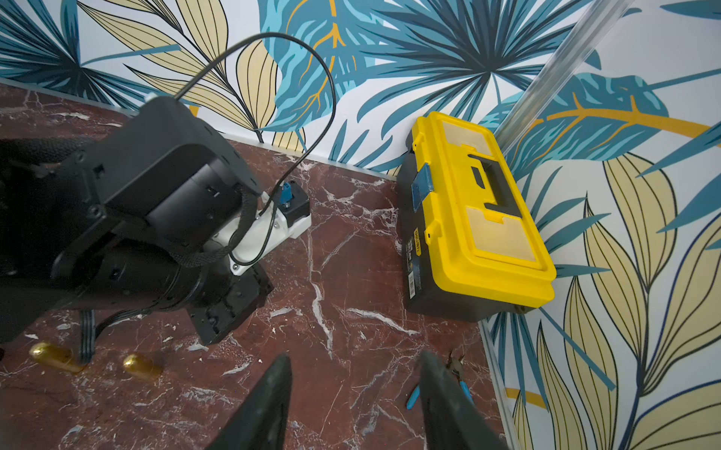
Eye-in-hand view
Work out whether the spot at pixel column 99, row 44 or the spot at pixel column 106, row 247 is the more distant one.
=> the spot at pixel column 99, row 44
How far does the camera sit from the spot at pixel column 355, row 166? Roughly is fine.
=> 66 cm
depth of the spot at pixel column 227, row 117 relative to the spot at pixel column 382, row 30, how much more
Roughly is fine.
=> 13 cm
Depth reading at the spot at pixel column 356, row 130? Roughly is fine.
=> 59 cm
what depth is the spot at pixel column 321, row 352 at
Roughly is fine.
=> 38 cm
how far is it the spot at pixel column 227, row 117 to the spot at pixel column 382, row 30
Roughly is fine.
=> 37 cm
